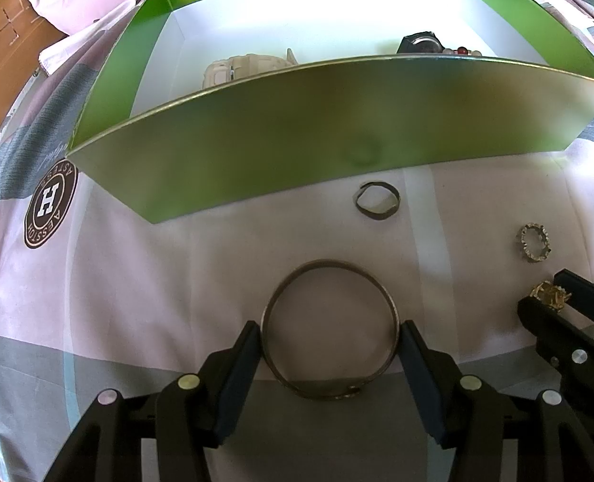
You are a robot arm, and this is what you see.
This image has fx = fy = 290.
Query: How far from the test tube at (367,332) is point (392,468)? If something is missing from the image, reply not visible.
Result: not visible
Query: distance camera the green box at (328,130)
If something is missing from the image, reply not visible.
Result: Close to 0.108 m.
